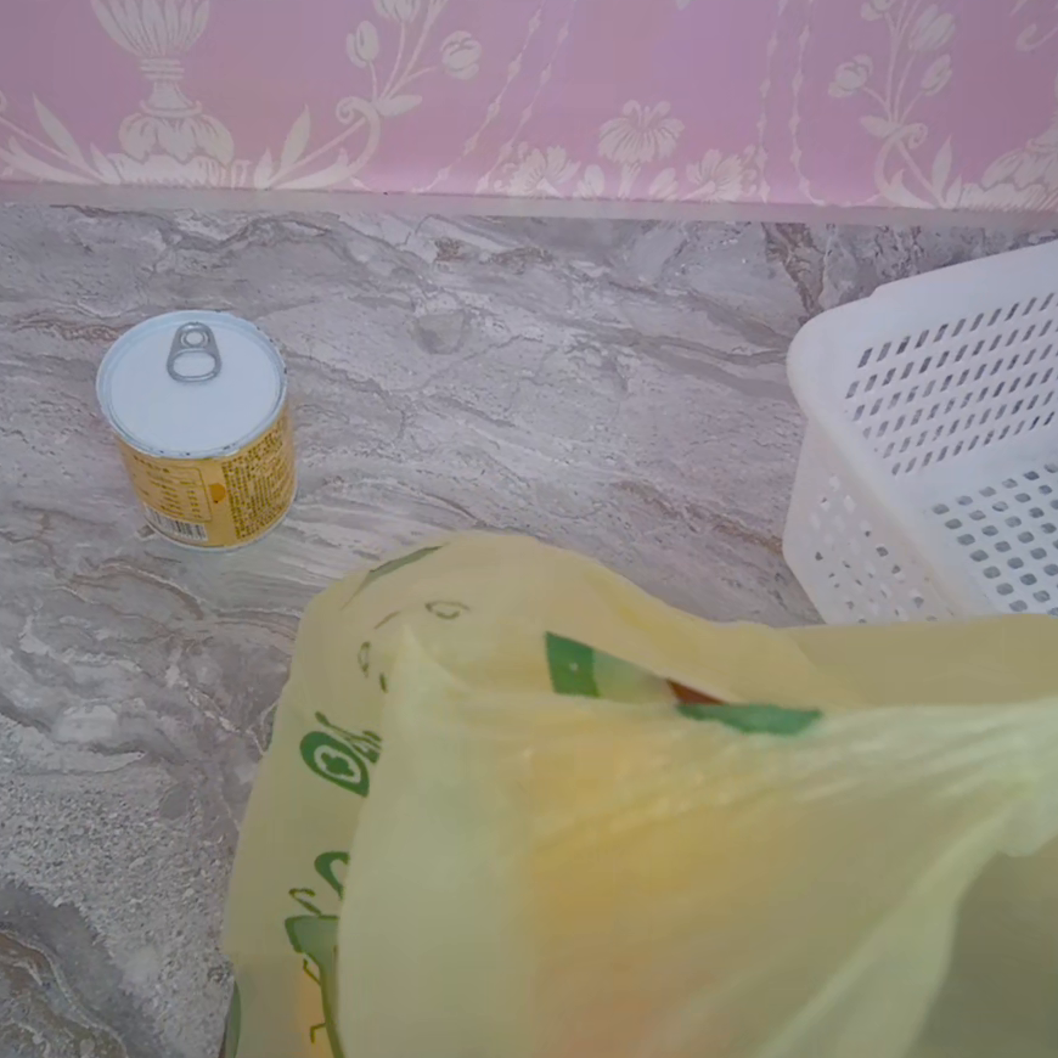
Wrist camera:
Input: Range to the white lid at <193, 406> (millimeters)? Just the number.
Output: 330
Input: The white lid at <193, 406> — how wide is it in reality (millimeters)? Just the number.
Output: 74
